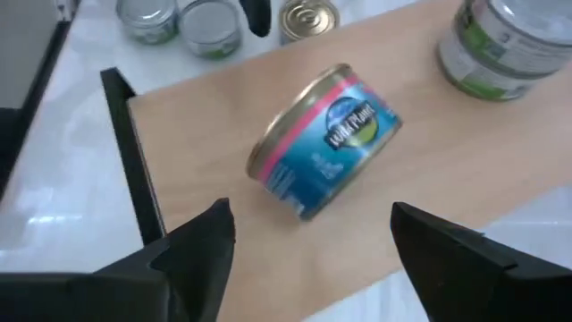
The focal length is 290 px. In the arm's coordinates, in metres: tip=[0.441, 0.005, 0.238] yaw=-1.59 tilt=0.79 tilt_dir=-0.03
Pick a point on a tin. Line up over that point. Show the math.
Tin: at (324, 137)
Spot straight below the gripper: (305, 247)
Gap right in the picture ≈ 0.004 m
Gap up in the picture ≈ 0.036 m
Picture right, in the arm's axes = (cos(yaw), sin(yaw)) = (cos(-1.59), sin(-1.59)) = (-0.019, -1.000)
Picture up, in the arm's axes = (-sin(yaw), cos(yaw)) = (1.000, -0.019)
Move = gap right · picture right + gap up · picture up = 0.004 · (-0.019, -1.000) + 0.036 · (1.000, -0.019) = (0.036, -0.005) m
New position = tip + move = (0.441, 0.005) + (0.036, -0.005) = (0.477, 0.000) m
Length of the move = √(0.036² + (-0.005)²) = 0.036 m
Lined up already (within 0.02 m)? 0.036 ≥ 0.02, so no
